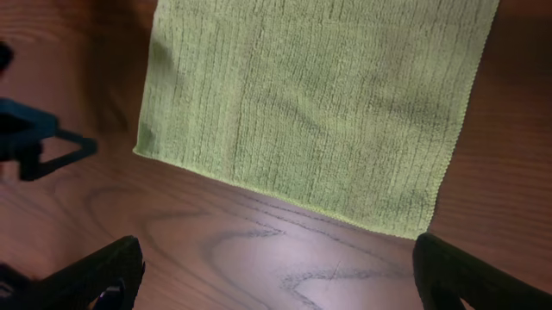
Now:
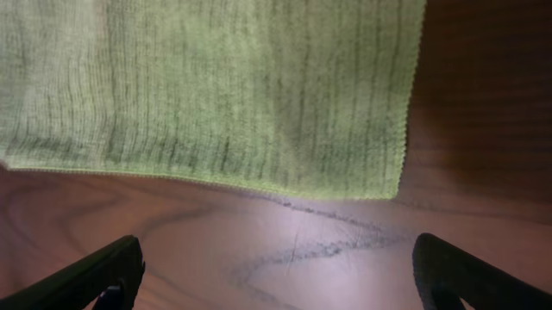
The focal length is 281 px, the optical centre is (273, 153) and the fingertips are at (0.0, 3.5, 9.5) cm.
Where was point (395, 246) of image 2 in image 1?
[408, 278]
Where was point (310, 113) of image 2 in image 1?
[378, 178]
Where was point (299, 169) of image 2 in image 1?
[362, 211]
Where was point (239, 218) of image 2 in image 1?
[299, 242]
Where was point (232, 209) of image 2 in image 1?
[295, 236]
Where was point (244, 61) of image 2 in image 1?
[338, 133]
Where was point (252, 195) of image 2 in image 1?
[313, 229]
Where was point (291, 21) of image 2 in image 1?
[376, 120]
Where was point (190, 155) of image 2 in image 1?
[286, 186]
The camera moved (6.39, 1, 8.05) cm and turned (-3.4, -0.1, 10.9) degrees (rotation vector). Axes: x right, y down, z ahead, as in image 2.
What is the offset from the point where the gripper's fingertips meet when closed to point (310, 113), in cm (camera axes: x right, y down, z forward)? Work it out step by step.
Match in image 1: (378, 178)
Lens distortion: small
With the camera's turn undone = (378, 178) rotated by (3.4, 0.1, -10.9) degrees = (380, 141)
Parallax in x = 380 - 310 = 70 px
Pixels from centre = 380 - 273 = 107 px
Depth = (focal length * move right - pixels from centre * move ahead) / parallax = (281 * 6.39 - 107 * 8.05) / 70 = (1795.59 - 861.35) / 70 = 934.24 / 70 = 13.3 cm
Right of the camera = (x - centre x) * depth / focal length = (310 - 273) * 13.3 / 281 = 1.8 cm
Down from the camera = (y - centre y) * depth / focal length = (113 - 153) * 13.3 / 281 = -1.9 cm
From the fingertips = (right, down, depth) - fingertips = (1.8, -1.9, 13.3) - (0.0, 3.5, 9.5) = (1.8, -5.4, 3.8) cm
Between the fingers? no
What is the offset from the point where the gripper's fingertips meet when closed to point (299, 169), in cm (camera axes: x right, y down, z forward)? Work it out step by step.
Match in image 1: (362, 211)
Lens distortion: small
With the camera's turn undone = (362, 211) rotated by (3.4, 0.1, -10.9) degrees = (369, 176)
Parallax in x = 369 - 299 = 70 px
Pixels from centre = 369 - 273 = 96 px
Depth = (focal length * move right - pixels from centre * move ahead) / parallax = (281 * 6.39 - 96 * 8.05) / 70 = (1795.59 - 772.8) / 70 = 1022.79 / 70 = 14.6 cm
Right of the camera = (x - centre x) * depth / focal length = (299 - 273) * 14.6 / 281 = 1.4 cm
Down from the camera = (y - centre y) * depth / focal length = (169 - 153) * 14.6 / 281 = 0.8 cm
From the fingertips = (right, down, depth) - fingertips = (1.4, 0.8, 14.6) - (0.0, 3.5, 9.5) = (1.4, -2.7, 5.1) cm
Between the fingers? no
